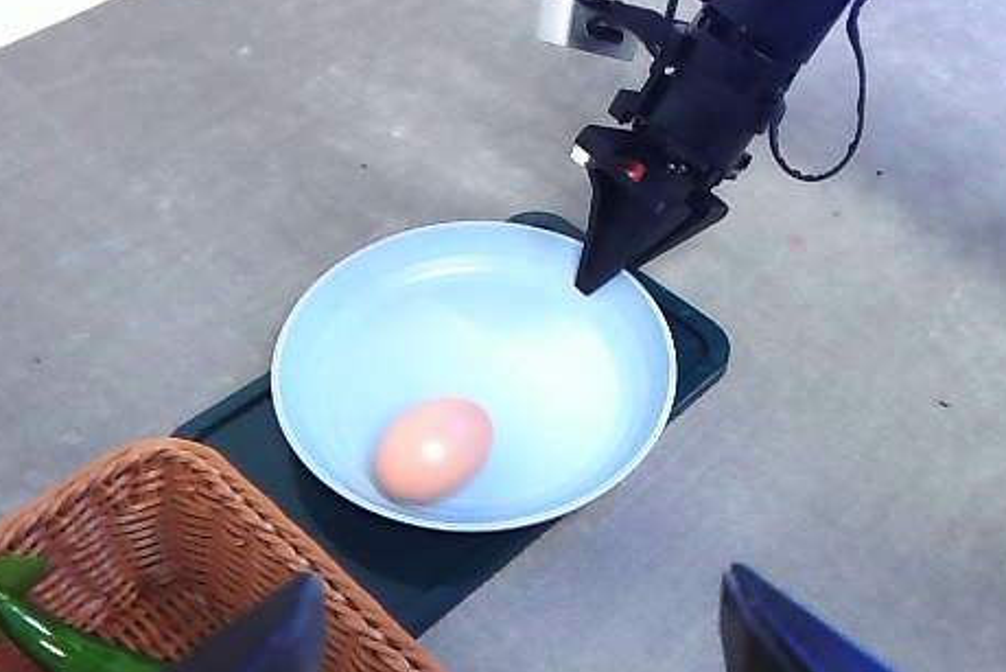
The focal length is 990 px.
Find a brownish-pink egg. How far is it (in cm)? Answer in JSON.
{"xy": [431, 449], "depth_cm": 45.5}
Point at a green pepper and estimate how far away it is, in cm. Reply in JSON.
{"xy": [95, 659], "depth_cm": 38.3}
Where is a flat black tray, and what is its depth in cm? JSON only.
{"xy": [694, 346], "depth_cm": 54.8}
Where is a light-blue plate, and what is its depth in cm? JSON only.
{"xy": [466, 311], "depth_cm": 55.8}
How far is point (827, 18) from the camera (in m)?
0.44
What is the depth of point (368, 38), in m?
0.75
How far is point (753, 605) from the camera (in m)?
0.11
